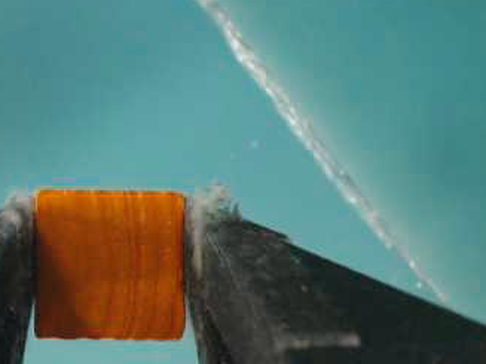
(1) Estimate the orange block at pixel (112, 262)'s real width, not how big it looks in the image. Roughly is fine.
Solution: 2 cm
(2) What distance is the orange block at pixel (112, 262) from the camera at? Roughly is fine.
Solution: 14 cm
